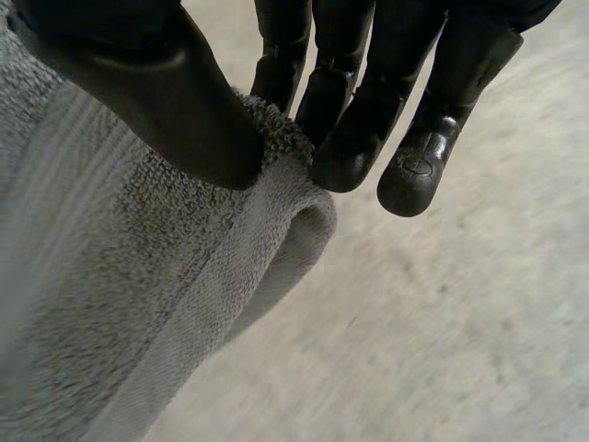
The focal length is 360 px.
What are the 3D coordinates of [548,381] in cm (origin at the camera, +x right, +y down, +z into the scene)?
(37.3, 23.7, 51.9)

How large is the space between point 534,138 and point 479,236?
0.227m

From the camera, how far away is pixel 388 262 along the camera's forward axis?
0.561 m

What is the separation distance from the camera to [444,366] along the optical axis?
518 millimetres

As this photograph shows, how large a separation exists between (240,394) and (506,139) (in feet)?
2.004

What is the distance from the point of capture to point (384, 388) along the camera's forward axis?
1.655 feet

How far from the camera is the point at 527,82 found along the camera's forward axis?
0.685 m

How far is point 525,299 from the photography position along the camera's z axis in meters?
0.555

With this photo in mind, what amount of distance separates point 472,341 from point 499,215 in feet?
0.691

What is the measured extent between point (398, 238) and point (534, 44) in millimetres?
513

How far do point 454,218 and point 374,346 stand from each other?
24.5cm

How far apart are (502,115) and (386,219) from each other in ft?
1.020

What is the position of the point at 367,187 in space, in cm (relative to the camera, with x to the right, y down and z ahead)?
(12.6, -5.0, 59.8)

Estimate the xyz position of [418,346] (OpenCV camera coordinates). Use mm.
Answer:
(185, 187, 524)

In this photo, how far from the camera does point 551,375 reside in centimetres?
52.2

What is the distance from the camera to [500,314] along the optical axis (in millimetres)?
546

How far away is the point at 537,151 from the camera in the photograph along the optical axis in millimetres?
639

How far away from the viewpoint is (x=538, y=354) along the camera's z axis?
530 millimetres
